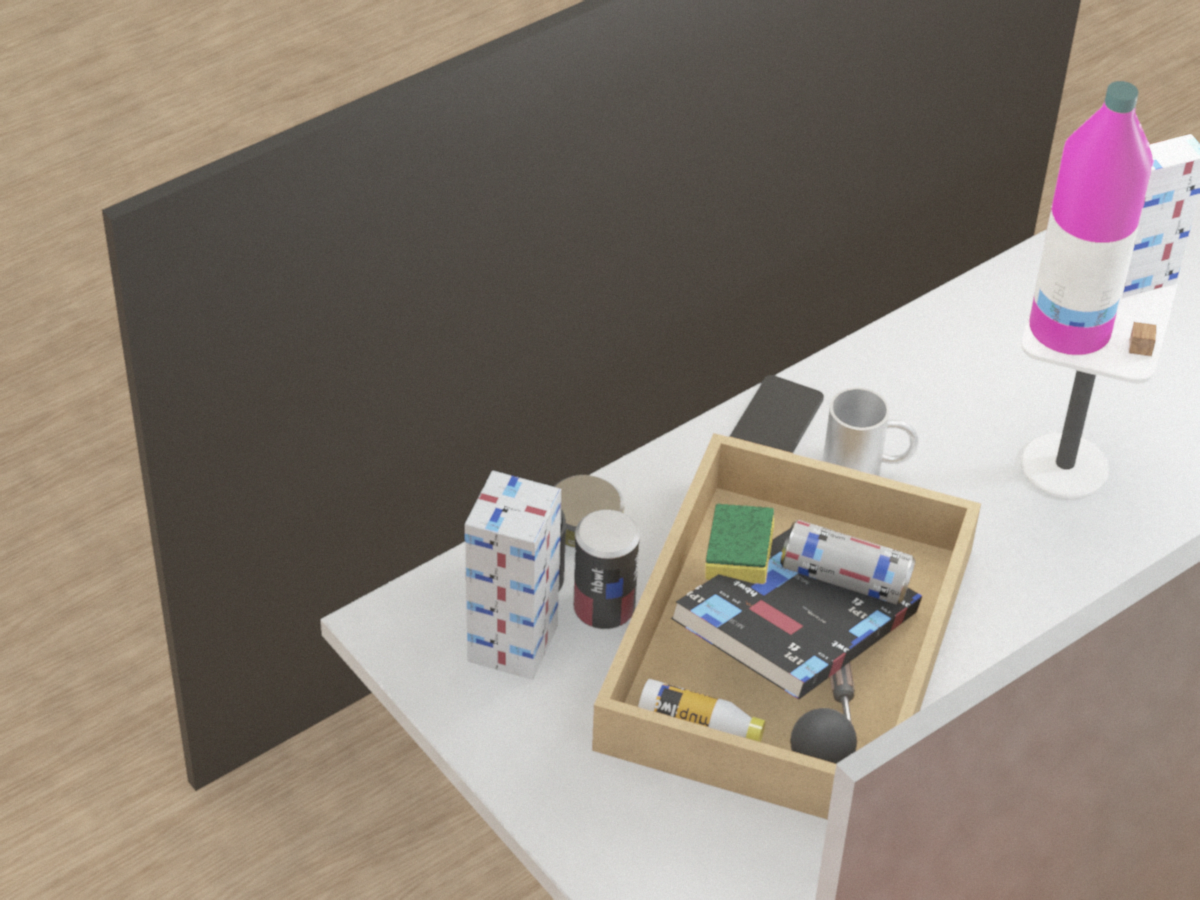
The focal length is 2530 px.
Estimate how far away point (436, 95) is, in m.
2.820
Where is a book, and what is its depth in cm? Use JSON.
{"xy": [790, 623], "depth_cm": 257.8}
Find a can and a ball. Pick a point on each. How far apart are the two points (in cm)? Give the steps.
Can: pixel (605, 569), depth ≈ 258.7 cm
Ball: pixel (824, 735), depth ≈ 249.0 cm
Difference across the image ≈ 26.8 cm
Depth difference = 258.7 - 249.0 = 9.7 cm
Distance = sqrt(difference across the image^2 + depth difference^2) = sqrt(26.8^2 + 9.7^2) = 28.5 cm
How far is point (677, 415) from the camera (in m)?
3.524
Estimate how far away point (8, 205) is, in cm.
414.3
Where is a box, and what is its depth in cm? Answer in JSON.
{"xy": [512, 574], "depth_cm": 250.2}
